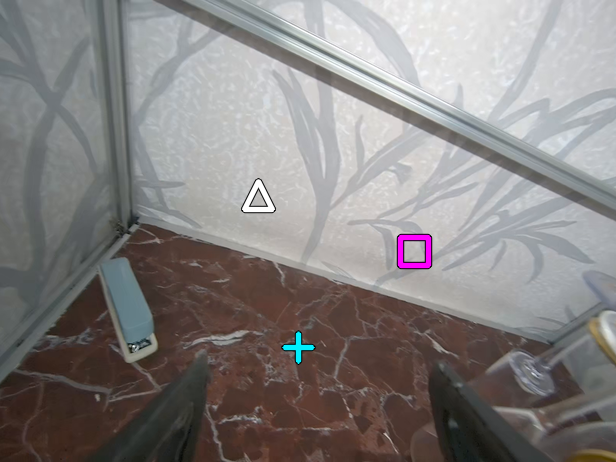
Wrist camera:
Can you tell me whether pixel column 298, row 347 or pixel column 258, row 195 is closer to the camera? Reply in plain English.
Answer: pixel column 298, row 347
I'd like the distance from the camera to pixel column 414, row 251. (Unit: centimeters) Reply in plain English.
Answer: Estimated at 61.2 centimetres.
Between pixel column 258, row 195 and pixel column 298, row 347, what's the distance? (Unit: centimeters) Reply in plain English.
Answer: roughly 28.7 centimetres
